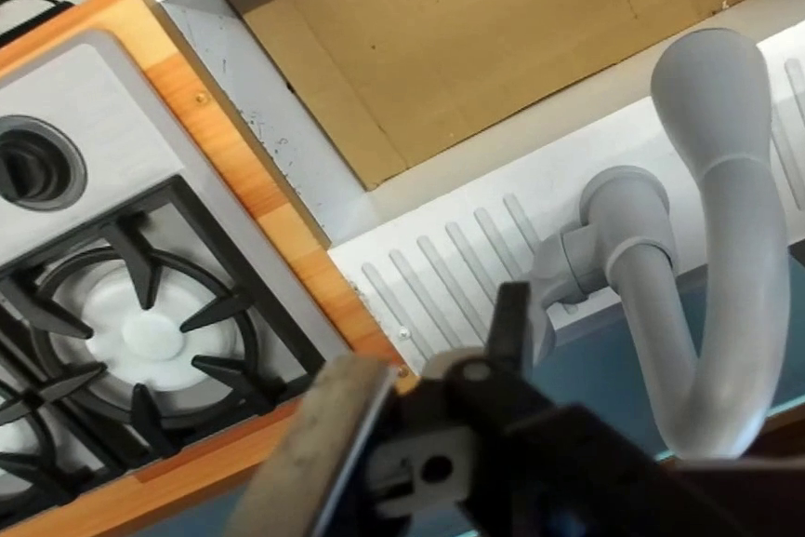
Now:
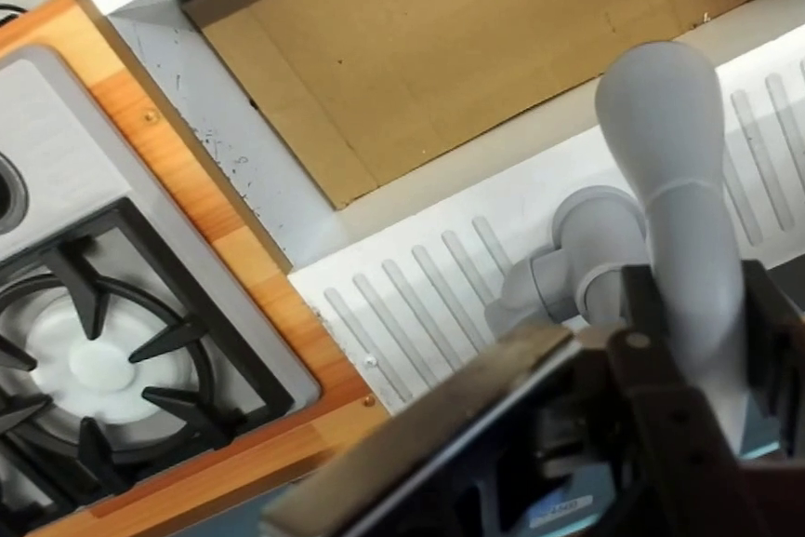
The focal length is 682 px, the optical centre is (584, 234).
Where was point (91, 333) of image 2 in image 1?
[145, 304]
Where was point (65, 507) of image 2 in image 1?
[115, 471]
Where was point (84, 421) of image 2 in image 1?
[136, 387]
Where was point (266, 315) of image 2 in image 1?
[306, 288]
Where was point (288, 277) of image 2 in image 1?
[328, 252]
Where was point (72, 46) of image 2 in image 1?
[129, 31]
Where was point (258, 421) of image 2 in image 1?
[299, 389]
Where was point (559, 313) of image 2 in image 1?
[588, 284]
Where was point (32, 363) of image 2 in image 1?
[88, 332]
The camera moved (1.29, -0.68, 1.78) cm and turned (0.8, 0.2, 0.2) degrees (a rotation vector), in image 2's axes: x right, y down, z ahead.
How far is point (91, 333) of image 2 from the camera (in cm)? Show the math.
Match in image 1: (145, 304)
Lens distortion: small
With the camera's turn undone = (145, 304) rotated by (-0.8, -0.2, -0.2) degrees = (141, 315)
Shift in x = 141 − 91 = 50 px
Pixels from centre = 141 − 584 = -443 px
Depth = (focal length × move right − pixels from centre × move ahead) ÷ shift = (682 × 1.29 − (-443) × 1.78) ÷ 50 = (879.78 − (-788.54)) ÷ 50 = 1668.32 ÷ 50 = 33.4 cm
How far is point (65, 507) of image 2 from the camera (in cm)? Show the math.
Match in image 1: (115, 471)
Lens distortion: small
With the camera's turn undone = (115, 471) rotated by (-0.8, -0.2, -0.2) degrees = (110, 484)
Shift in x = 110 − 65 = 45 px
Pixels from centre = 110 − 584 = -474 px
Depth = (focal length × move right − pixels from centre × move ahead) ÷ shift = (682 × 1.29 − (-474) × 1.78) ÷ 45 = (879.78 − (-843.72)) ÷ 45 = 1723.5 ÷ 45 = 38.3 cm
